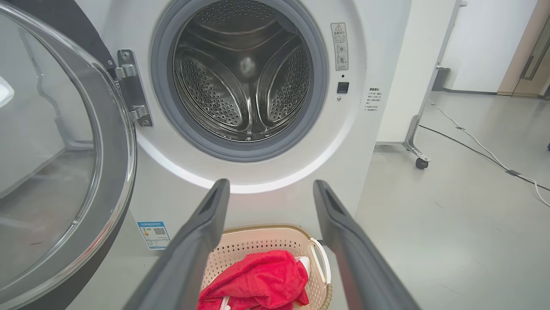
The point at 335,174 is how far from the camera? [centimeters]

About 50.6 centimeters.

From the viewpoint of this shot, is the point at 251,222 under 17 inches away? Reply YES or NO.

NO.

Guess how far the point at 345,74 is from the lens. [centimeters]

It's 39.4 centimeters away.

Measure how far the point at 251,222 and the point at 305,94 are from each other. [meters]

The distance is about 0.357 meters.

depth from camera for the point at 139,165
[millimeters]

449 millimeters or so.

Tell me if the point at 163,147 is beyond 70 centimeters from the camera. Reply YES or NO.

NO.

